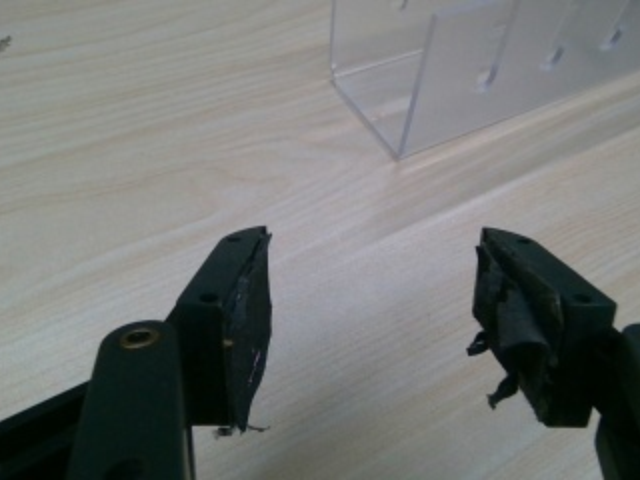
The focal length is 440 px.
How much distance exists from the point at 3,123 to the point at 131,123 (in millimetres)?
57

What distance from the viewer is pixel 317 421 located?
136mm

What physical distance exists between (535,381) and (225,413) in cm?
5.6

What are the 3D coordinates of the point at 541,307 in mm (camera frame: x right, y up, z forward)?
(40, -12, 76)

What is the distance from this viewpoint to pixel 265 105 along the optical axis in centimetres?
21.6

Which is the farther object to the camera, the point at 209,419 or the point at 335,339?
the point at 335,339

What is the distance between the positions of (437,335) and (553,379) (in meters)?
0.080

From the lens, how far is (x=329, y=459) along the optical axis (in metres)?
0.130

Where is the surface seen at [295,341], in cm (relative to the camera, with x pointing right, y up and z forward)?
(-0.8, -3.5, 15.0)

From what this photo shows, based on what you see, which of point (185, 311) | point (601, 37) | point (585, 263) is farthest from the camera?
point (601, 37)

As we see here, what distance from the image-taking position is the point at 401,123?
209mm

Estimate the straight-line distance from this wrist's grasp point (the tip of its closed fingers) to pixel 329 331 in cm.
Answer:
4.7

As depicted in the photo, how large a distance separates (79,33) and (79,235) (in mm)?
140

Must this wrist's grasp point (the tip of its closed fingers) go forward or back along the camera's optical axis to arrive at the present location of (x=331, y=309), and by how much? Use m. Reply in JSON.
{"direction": "forward", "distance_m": 0.044}

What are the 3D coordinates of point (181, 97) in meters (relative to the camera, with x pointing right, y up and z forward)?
(-0.068, 0.071, 0.217)

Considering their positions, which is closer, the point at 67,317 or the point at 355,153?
the point at 67,317

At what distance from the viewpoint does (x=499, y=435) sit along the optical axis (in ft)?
0.441

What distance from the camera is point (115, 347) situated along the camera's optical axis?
6.7cm

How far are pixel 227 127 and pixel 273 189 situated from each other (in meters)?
0.044

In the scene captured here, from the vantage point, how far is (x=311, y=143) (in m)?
0.202

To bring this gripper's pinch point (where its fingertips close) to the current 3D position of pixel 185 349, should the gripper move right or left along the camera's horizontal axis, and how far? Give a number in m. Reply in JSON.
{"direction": "left", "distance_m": 0.037}

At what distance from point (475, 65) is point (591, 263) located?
0.092m

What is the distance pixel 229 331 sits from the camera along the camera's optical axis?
0.073 metres

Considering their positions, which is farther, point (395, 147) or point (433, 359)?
point (395, 147)

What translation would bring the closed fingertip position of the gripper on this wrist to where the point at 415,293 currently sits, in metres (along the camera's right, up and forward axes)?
(0.021, -0.012, 0.048)

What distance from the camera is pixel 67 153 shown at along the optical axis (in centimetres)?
19.4

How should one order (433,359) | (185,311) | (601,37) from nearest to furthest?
(185,311)
(433,359)
(601,37)
